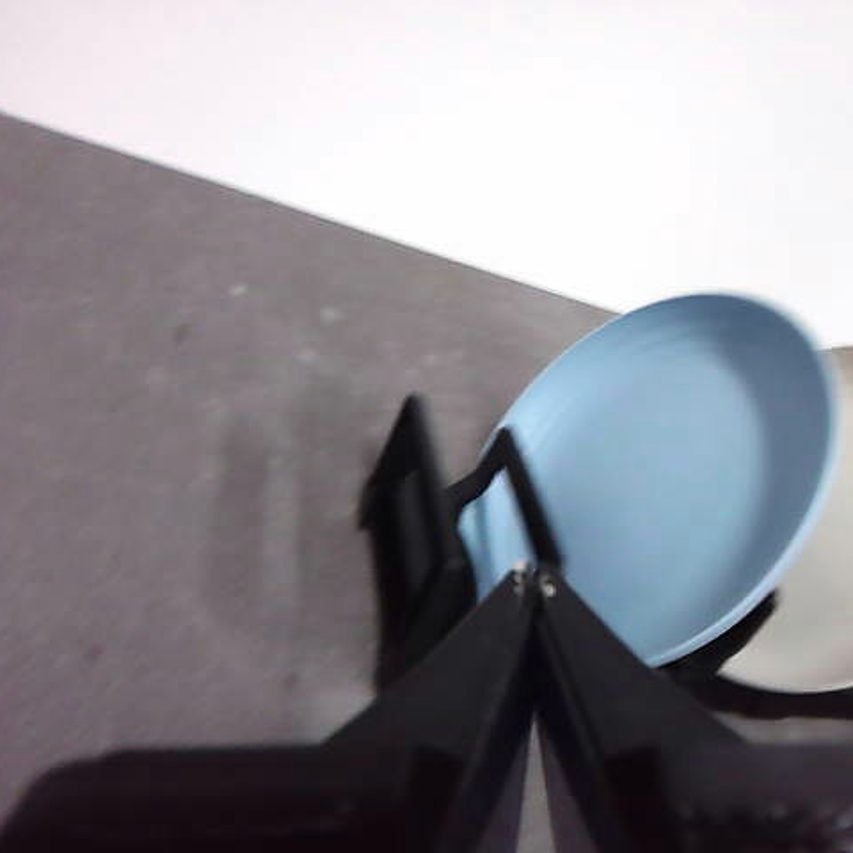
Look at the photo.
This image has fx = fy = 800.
Is the closest approach of the TCP's axis to the blue plate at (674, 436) within 4.8 cm? Return a boolean. False
Give the depth of the blue plate relative to the camera. 40.7 cm.
